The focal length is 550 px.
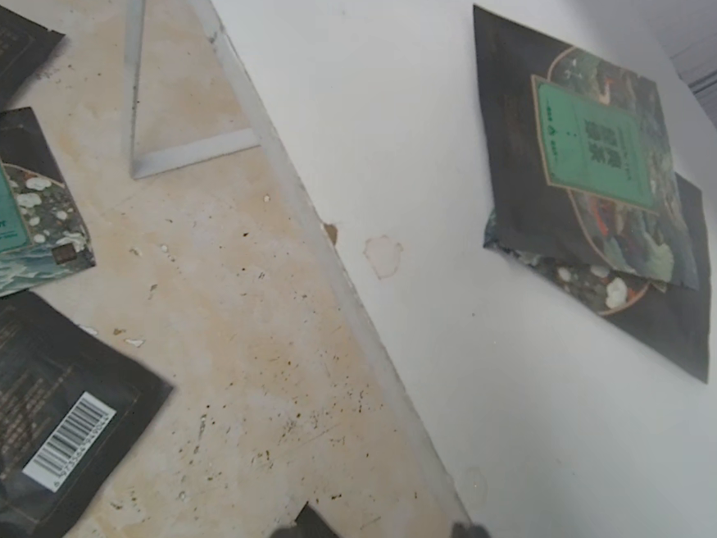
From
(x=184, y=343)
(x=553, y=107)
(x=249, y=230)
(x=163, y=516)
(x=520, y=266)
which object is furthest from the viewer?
(x=249, y=230)

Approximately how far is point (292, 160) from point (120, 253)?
0.558 ft

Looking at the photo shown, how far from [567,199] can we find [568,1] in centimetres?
10.4

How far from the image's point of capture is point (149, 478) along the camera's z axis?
25.4 cm

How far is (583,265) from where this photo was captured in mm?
158

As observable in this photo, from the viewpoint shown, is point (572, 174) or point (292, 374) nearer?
point (572, 174)

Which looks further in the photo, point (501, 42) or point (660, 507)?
point (501, 42)

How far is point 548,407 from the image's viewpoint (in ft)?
0.476

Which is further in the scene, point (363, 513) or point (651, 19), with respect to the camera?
point (651, 19)

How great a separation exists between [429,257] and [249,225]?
0.181m

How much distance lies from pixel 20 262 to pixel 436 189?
0.204m

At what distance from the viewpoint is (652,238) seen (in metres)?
0.168

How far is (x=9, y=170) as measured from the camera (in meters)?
0.270

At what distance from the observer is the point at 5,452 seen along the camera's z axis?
23.4 centimetres

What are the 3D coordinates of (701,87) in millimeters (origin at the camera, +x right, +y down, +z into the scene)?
(312, -155, 477)

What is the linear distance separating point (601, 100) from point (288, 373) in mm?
190

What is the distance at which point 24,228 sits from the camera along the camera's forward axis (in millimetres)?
263

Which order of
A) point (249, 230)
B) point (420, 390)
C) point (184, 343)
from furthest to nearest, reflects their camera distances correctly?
point (249, 230) → point (184, 343) → point (420, 390)

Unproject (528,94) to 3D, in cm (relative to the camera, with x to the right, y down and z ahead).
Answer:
(5.7, -5.5, 17.8)

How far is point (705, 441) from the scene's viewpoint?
0.522 ft

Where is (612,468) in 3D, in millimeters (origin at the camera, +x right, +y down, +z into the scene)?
(67, 48, 145)

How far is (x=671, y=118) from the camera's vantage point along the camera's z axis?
0.215 meters

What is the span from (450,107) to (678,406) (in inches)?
4.19
